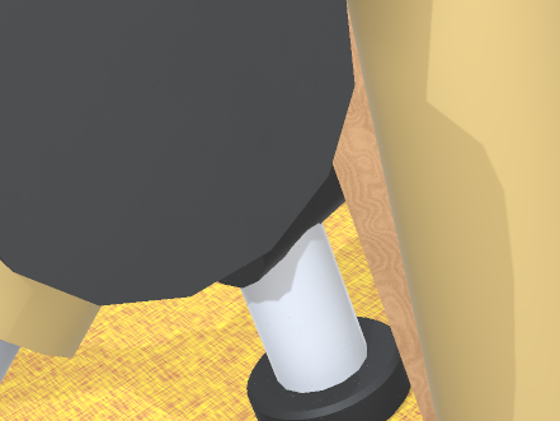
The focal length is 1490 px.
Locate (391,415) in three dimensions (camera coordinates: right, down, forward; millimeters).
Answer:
(79, 145, 1052)

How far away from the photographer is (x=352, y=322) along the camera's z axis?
105.3cm

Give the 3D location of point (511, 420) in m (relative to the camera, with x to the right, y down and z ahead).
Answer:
(0.072, 0.066, 0.464)

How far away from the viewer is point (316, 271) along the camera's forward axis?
1.017 metres

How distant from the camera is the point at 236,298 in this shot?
1.271 m

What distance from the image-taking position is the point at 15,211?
33.3 centimetres

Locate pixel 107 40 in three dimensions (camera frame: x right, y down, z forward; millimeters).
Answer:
(-38, -38, 332)

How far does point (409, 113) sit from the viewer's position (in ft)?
1.410

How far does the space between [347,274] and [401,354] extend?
15.66 inches

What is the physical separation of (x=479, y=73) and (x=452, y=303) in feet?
0.260

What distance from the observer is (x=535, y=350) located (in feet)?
1.473

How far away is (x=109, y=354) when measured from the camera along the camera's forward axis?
4.136 feet

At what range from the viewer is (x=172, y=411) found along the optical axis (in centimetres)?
115.6

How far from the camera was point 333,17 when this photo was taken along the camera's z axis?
0.358 meters
